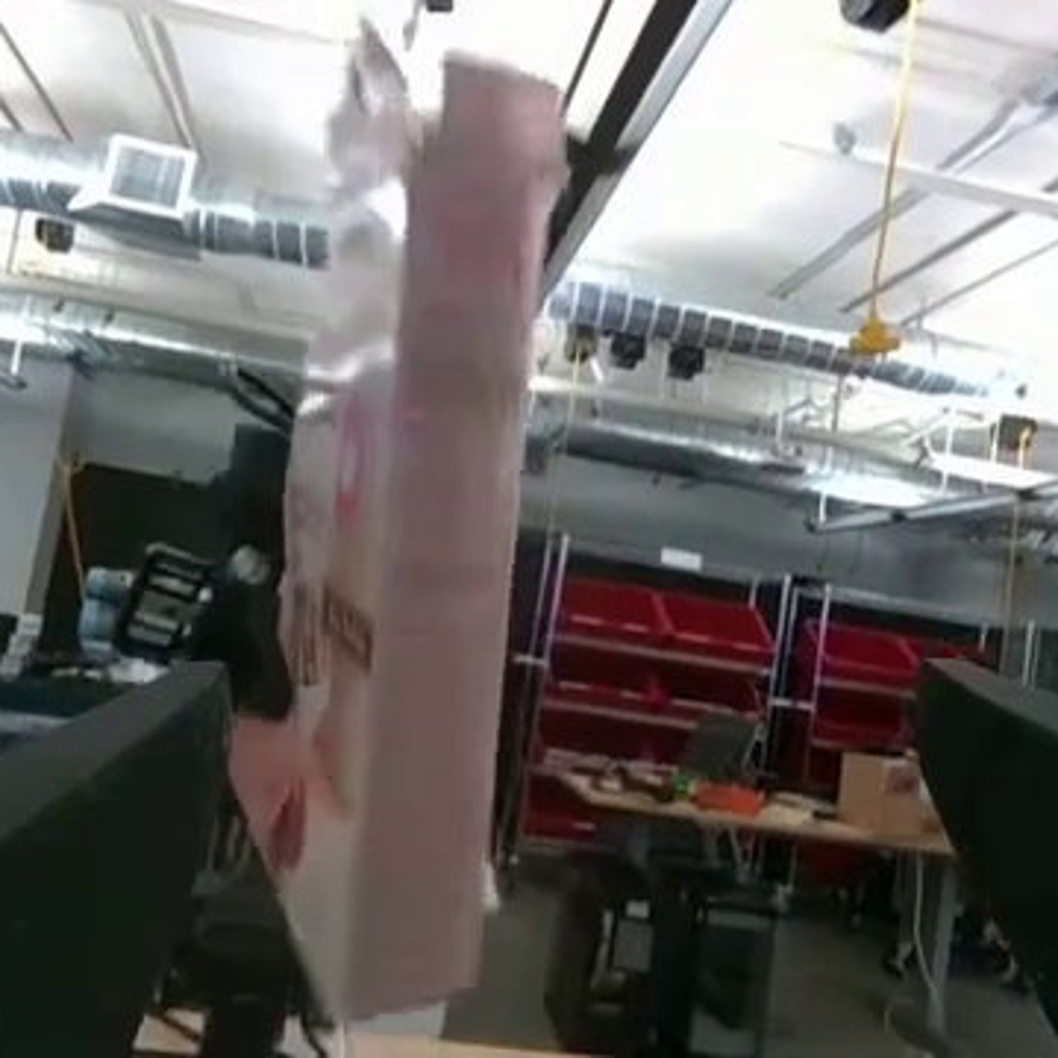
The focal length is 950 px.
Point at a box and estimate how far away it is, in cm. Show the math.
Pixel: (889, 806)
Endpoints: (890, 756), (890, 836)
Size in pixels = 836 - 756 = 80 px
Actual size: about 25.4 cm
Distance = focal length * actual size / size in pixels = 950 * 25.4 / 80 = 301.6 cm
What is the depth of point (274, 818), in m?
0.378
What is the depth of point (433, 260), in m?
0.260
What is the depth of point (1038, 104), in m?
2.920
